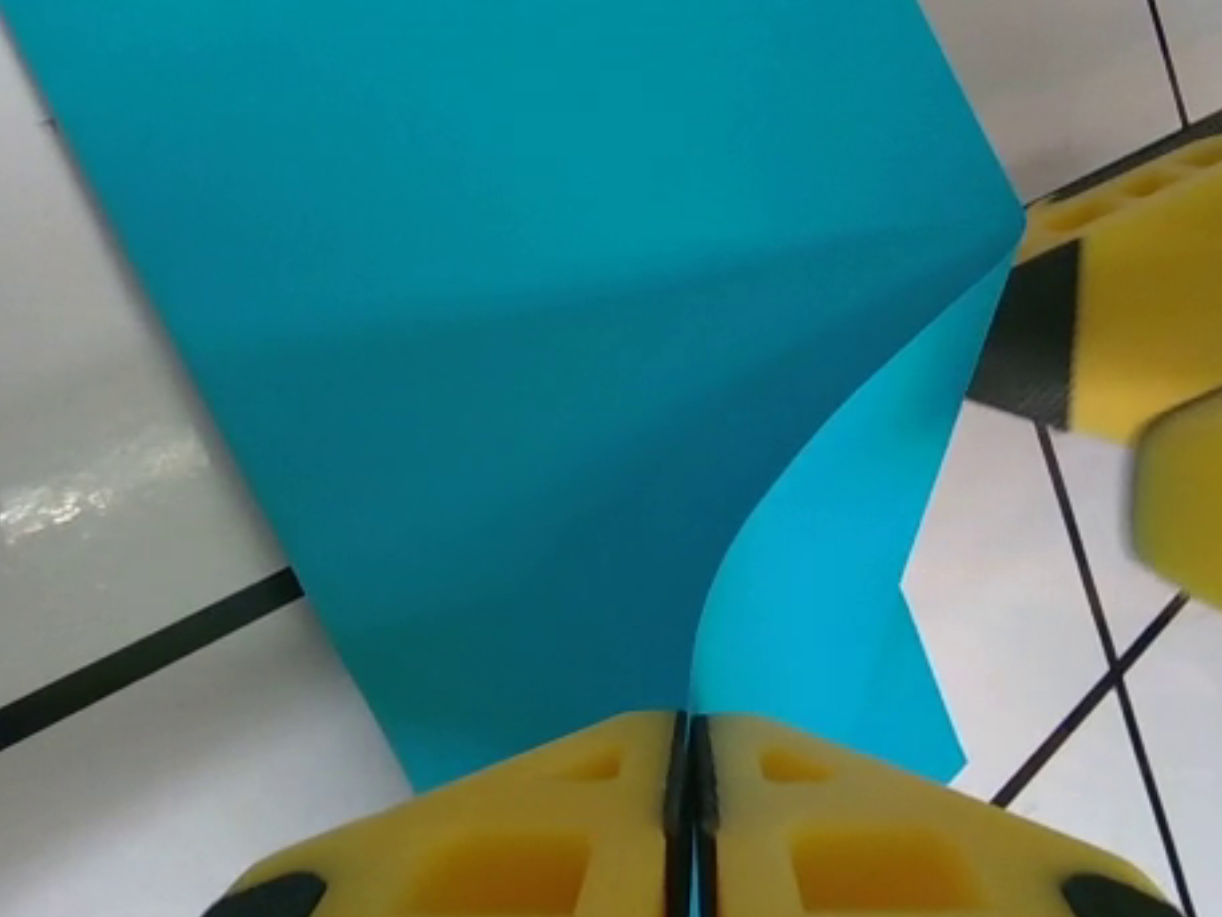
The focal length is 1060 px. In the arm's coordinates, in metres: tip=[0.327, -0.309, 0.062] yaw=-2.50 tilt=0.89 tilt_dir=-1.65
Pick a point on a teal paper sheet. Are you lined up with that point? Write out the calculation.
Teal paper sheet: at (520, 129)
Where the gripper would land, going straight down: (487, 710)
Offset right in the picture ≈ -0.001 m
Offset up in the picture ≈ 0.068 m
Picture right, in the arm's axes = (cos(yaw), sin(yaw)) = (cos(-2.50), sin(-2.50)) = (-0.801, -0.598)
Picture up, in the arm's axes = (-sin(yaw), cos(yaw)) = (0.598, -0.801)
Move = offset right × picture right + offset up × picture up = -0.001 × (-0.801, -0.598) + 0.068 × (0.598, -0.801) = (0.041, -0.054) m
New position = tip + move = (0.327, -0.309) + (0.041, -0.054) = (0.368, -0.363) m
Length of the move = √(0.041² + (-0.054)²) = 0.068 m
Lined up (within 0.02 m)? 0.068 ≥ 0.02, so no
